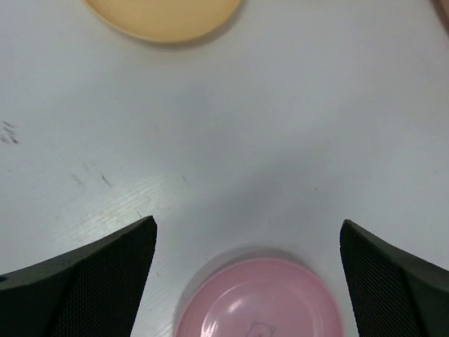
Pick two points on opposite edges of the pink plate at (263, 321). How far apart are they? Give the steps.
Physical size ≈ 18.8 cm
Edges: (180, 319), (340, 319)
Apparent size = 340 − 180 = 160 px
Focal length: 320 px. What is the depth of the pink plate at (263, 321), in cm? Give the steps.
Depth = focal length × physical size ÷ apparent size = 320 × 18.8 ÷ 160 = 37.6 cm
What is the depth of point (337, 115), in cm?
41.4
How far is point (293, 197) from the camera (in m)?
0.396
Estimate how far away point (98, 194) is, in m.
0.344
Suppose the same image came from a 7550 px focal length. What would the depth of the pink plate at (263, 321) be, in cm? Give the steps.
Depth = focal length × physical size ÷ apparent size = 7550 × 18.8 ÷ 160 = 887.1 cm
